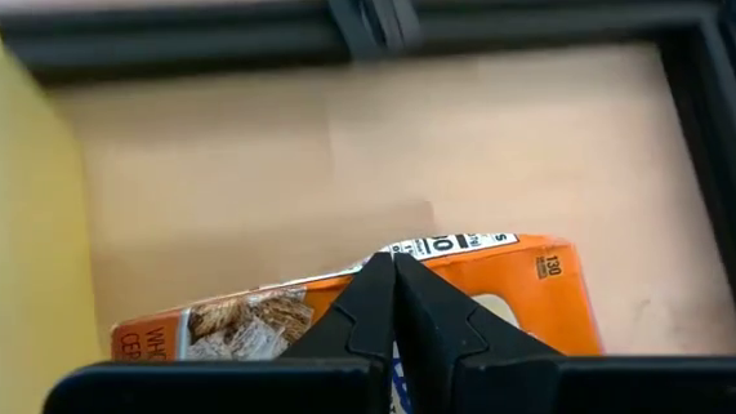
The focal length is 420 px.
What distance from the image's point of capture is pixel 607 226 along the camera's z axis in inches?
6.29

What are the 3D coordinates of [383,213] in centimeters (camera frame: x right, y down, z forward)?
(0.5, 0.2, 14.7)

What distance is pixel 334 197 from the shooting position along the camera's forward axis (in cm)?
14.5

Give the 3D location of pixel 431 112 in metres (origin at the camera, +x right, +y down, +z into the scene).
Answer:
(0.023, -0.035, 0.155)

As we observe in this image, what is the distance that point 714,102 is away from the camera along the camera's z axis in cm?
16.4

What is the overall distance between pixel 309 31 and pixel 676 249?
0.520ft

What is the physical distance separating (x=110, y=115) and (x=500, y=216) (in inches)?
5.47

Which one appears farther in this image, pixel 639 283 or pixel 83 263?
pixel 639 283

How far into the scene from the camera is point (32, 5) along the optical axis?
12.3cm

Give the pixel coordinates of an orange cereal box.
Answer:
(525,297)

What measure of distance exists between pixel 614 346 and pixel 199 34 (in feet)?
0.587

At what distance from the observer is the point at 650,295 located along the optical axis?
0.158 meters

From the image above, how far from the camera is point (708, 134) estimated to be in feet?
0.545

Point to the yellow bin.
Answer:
[1,232]

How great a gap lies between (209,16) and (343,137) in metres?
0.058

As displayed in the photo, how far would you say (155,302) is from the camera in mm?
130

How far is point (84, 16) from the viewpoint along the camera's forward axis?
12.5cm

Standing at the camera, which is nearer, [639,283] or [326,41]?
[326,41]
